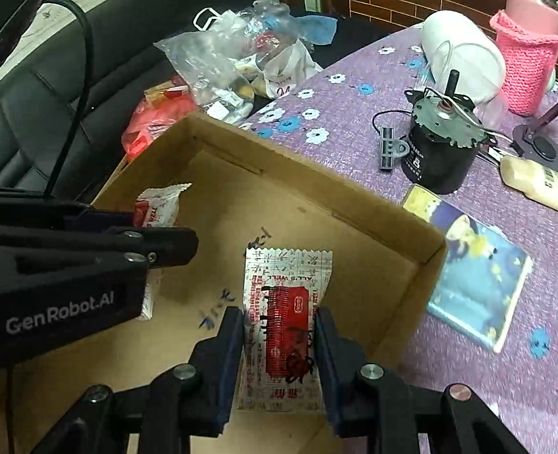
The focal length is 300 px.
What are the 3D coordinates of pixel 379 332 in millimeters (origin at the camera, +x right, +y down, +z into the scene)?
(55, 57, 149)

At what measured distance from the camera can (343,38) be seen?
0.824m

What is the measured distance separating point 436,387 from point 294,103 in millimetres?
261

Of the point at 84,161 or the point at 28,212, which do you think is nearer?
the point at 28,212

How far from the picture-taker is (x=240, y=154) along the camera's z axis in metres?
0.204

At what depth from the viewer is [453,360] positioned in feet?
0.454

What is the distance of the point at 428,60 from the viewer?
0.854 ft

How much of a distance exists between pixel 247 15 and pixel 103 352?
0.963 meters

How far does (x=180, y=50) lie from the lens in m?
0.667

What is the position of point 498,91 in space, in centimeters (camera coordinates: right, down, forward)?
(23.2, -14.6, 22.7)

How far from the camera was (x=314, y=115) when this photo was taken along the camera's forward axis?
0.252 m

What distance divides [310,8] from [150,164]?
1.402 meters

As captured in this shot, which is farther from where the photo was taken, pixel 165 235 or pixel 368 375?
pixel 165 235

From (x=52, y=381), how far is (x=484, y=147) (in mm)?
400

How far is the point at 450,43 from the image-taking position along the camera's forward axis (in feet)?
0.684

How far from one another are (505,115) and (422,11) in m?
0.773

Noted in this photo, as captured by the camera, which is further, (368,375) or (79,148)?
(79,148)

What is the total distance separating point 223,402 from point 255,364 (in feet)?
0.127

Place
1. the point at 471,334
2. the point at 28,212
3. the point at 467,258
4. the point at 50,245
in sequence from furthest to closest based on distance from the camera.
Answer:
the point at 467,258 > the point at 471,334 > the point at 28,212 > the point at 50,245

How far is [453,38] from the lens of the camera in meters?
0.205

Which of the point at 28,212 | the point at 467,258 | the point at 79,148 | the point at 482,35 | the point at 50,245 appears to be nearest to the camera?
the point at 50,245

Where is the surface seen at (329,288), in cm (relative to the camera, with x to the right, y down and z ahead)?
(2.9, 3.5, 16.5)

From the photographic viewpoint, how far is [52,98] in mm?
625
